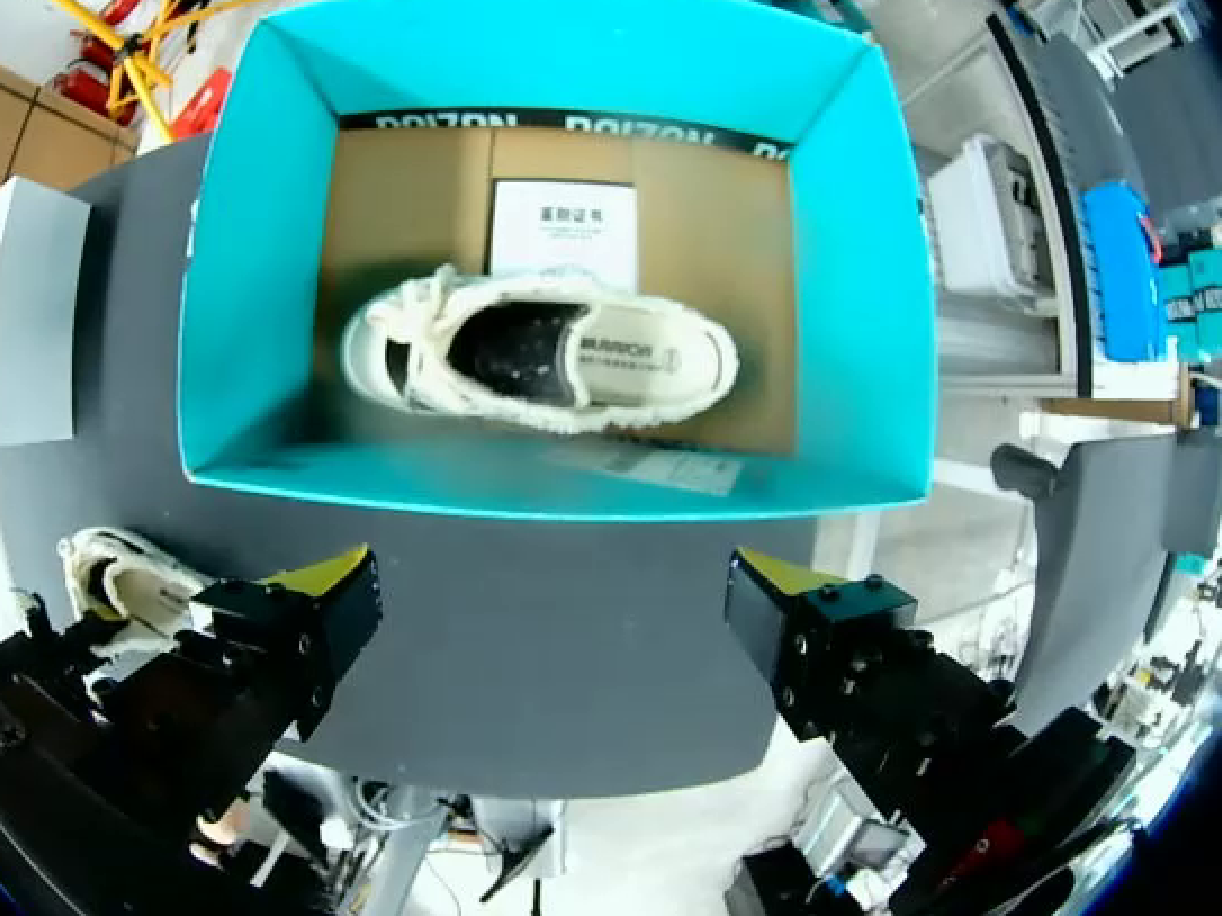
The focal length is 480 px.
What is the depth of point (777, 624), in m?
0.084
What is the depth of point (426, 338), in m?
0.261
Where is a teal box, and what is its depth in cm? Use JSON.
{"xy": [322, 61], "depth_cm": 24.7}
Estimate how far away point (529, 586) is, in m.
0.351
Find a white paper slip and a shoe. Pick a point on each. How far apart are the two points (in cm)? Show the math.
White paper slip: pixel (547, 223), depth ≈ 34.6 cm
Shoe: pixel (552, 352), depth ≈ 25.7 cm
Offset across the image ≈ 10.6 cm
Depth offset = 34.6 - 25.7 = 8.9 cm
Distance = √(offset across the image² + depth offset²) = √(10.6² + 8.9²) = 13.8 cm
